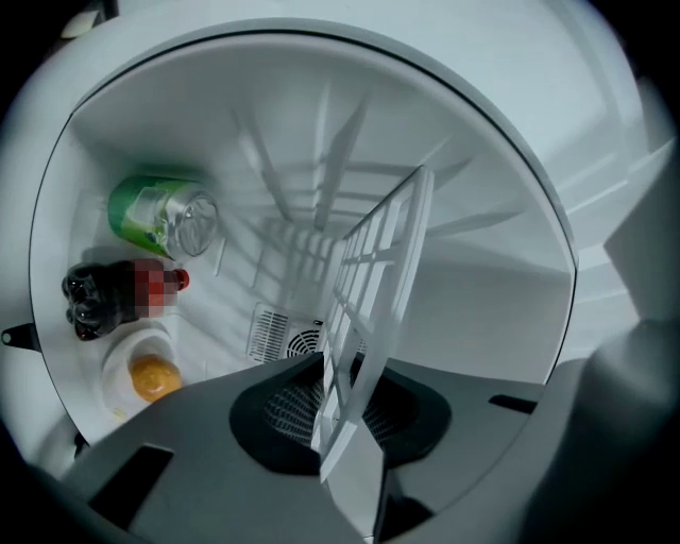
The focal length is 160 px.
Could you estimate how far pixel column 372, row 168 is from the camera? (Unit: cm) 7.7
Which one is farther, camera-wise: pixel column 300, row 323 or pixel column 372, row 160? pixel column 300, row 323
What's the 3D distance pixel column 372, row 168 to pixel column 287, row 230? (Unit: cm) 16.4
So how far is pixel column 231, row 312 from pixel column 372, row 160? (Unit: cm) 25.1
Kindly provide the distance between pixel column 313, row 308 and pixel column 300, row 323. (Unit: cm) 3.0
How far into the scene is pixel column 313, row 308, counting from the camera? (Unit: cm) 22.5
